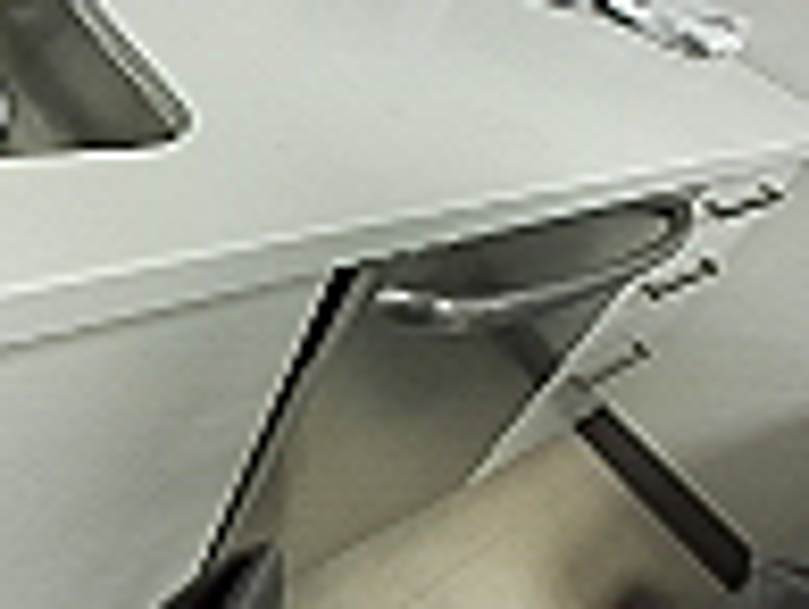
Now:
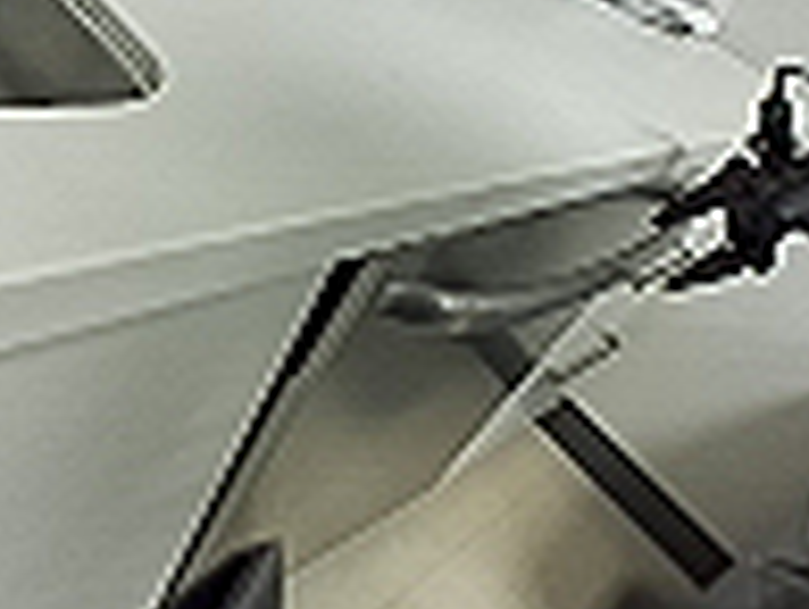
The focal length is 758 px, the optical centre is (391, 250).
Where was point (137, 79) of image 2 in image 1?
[170, 123]
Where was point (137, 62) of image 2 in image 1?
[170, 109]
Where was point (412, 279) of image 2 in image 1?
[402, 287]
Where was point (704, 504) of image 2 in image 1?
[736, 511]
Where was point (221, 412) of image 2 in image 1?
[243, 397]
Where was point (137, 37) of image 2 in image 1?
[170, 88]
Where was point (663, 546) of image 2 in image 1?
[696, 551]
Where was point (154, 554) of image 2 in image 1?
[193, 521]
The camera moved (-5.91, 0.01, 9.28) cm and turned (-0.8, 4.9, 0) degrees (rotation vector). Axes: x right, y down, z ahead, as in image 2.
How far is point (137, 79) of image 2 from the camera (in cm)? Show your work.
In image 1: (170, 123)
Lens distortion: small
With the camera's turn undone = (170, 123) rotated by (0.8, -4.9, 0) degrees = (97, 108)
Shift in x = 97 - 137 = -40 px
Pixels from centre = 97 - 391 = -294 px
Depth = (focal length × move right - pixels from centre × move ahead) / shift = (758 × (-5.91) - (-294) × 9.28) / (-40) = (-4479.78 - (-2728.32)) / (-40) = -1751.46 / (-40) = 43.8 cm
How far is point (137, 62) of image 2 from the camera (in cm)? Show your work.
In image 1: (170, 109)
Lens distortion: small
With the camera's turn undone = (170, 109) rotated by (0.8, -4.9, 0) degrees = (97, 94)
Shift in x = 97 - 137 = -40 px
Pixels from centre = 97 - 391 = -294 px
Depth = (focal length × move right - pixels from centre × move ahead) / shift = (758 × (-5.91) - (-294) × 9.28) / (-40) = (-4479.78 - (-2728.32)) / (-40) = -1751.46 / (-40) = 43.8 cm
